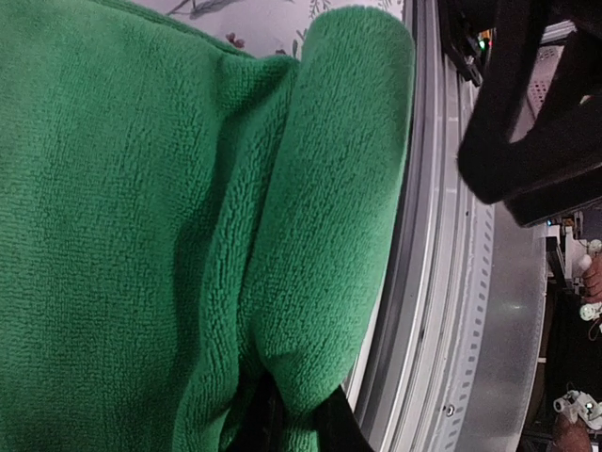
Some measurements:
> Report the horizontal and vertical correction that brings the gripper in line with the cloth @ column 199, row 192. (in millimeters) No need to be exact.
28 mm to the left, 57 mm up
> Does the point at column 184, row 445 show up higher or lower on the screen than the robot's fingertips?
lower
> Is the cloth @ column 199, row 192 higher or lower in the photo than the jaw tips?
higher
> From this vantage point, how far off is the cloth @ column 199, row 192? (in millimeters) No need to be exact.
86 mm
